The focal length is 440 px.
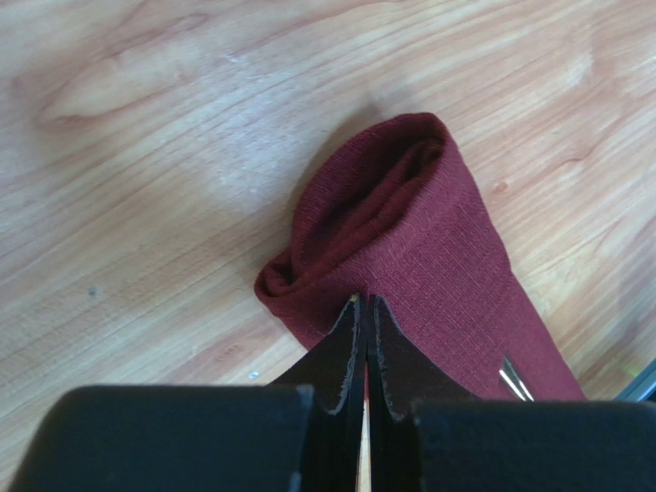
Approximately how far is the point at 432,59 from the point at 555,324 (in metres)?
0.19

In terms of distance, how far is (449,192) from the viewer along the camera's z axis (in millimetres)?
155

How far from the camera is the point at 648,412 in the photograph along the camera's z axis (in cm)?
3.0

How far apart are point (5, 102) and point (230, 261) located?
7.0 centimetres

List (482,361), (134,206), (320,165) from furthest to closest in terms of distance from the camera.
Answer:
1. (482,361)
2. (320,165)
3. (134,206)

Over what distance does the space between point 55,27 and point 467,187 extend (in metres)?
0.13

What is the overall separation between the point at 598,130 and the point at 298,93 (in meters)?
0.17

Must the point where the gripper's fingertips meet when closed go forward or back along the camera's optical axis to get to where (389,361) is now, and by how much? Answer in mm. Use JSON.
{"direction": "back", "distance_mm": 60}

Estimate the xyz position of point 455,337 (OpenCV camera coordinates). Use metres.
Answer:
(0.051, 0.037, 0.173)

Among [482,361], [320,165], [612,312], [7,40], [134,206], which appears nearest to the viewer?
[7,40]

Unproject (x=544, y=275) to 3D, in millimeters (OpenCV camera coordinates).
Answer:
(122, 17, 239)

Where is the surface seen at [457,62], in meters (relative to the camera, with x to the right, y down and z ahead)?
(0.049, -0.069, 0.163)

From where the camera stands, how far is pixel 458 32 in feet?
0.52

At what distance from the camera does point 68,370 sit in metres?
0.14

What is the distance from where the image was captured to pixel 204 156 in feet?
0.44

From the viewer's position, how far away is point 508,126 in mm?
186

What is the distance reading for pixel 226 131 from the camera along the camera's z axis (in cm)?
13.5

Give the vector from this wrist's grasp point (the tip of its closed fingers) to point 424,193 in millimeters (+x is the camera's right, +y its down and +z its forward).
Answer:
(19, -38, -2)

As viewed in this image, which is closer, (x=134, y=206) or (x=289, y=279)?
(x=134, y=206)

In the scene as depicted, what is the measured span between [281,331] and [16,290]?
8.2cm

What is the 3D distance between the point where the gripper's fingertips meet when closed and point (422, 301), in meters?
0.02

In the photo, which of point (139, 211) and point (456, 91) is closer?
point (139, 211)

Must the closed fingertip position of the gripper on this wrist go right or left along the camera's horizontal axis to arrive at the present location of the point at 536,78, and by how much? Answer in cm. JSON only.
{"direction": "right", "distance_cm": 7.7}

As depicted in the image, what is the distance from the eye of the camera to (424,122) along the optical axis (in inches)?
5.92

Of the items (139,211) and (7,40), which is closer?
(7,40)

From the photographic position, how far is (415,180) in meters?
0.15

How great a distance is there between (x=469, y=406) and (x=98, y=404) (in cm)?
2.7
